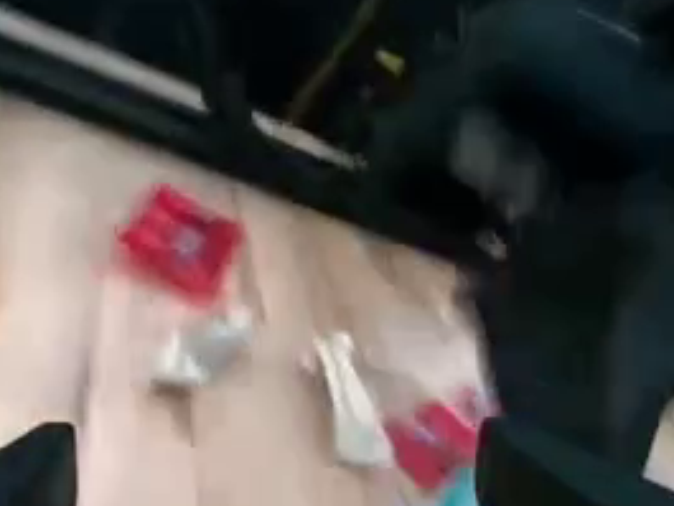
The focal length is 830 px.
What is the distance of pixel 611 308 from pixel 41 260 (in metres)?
0.276

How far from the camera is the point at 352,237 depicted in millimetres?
592

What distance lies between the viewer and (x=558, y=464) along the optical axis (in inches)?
3.67

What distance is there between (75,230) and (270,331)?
11.3cm

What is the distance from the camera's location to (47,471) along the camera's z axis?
3.31 inches

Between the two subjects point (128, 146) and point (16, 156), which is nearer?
point (16, 156)

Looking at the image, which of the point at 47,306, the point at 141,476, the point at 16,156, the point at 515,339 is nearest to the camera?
the point at 515,339

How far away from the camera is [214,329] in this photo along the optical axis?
0.355m

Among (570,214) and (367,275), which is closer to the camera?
(570,214)

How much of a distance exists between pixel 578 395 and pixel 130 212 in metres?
0.341

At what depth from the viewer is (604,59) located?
17.1cm

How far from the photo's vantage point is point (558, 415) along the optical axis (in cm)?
16.2

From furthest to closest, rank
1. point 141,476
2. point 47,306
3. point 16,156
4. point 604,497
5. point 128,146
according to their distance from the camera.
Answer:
point 128,146
point 16,156
point 47,306
point 141,476
point 604,497

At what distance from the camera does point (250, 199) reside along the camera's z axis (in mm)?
563

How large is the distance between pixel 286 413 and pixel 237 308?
0.080 metres

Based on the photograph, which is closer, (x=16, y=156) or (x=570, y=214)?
(x=570, y=214)

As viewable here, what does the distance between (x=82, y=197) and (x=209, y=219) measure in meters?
0.077

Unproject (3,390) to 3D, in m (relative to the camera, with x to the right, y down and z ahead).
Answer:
(-0.119, 0.049, 0.278)

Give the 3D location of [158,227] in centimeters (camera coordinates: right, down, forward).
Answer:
(-9.7, -1.4, 43.8)

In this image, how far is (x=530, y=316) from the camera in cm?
17.9

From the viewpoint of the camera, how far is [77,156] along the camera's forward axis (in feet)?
1.601

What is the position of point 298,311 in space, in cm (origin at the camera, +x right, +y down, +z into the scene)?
(-2.2, 3.2, 45.1)

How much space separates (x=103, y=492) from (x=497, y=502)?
0.191 meters
